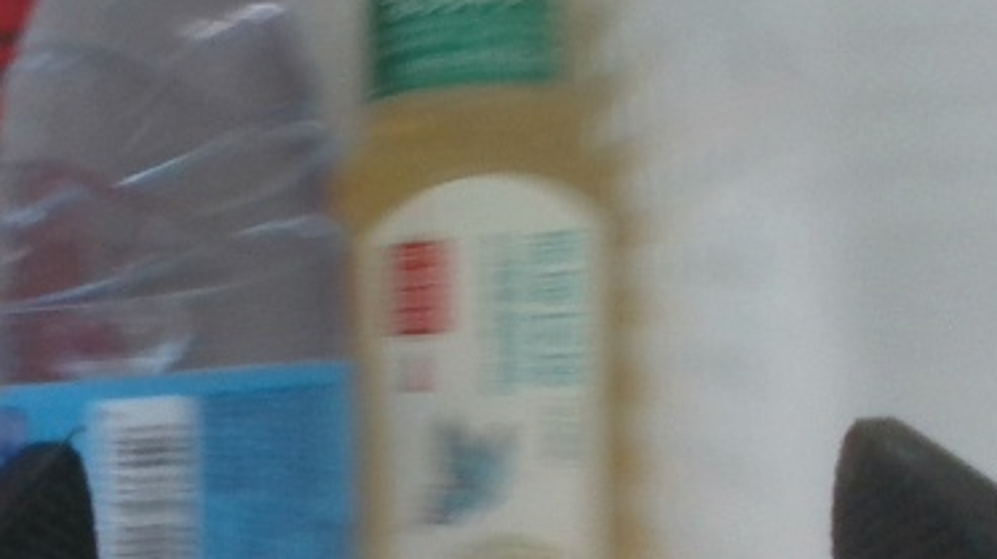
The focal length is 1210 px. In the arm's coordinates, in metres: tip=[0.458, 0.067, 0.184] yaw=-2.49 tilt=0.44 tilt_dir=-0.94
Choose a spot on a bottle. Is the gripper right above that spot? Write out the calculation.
Bottle: pixel (164, 242)
Spot straight below the gripper: (454, 405)
Gap right in the picture ≈ -0.047 m
Gap up in the picture ≈ 0.032 m
Picture right, in the arm's axes = (cos(yaw), sin(yaw)) = (cos(-2.49), sin(-2.49)) = (-0.795, -0.606)
Picture up, in the arm's axes = (-sin(yaw), cos(yaw)) = (0.606, -0.795)
Move = gap right × picture right + gap up × picture up = -0.047 × (-0.795, -0.606) + 0.032 × (0.606, -0.795) = (0.057, 0.003) m
Goal = tip + move = (0.458, 0.067) + (0.057, 0.003) = (0.515, 0.070) m
Length of the move = √(0.057² + 0.003²) = 0.057 m
Lined up (within 0.02 m)? 0.057 ≥ 0.02, so no
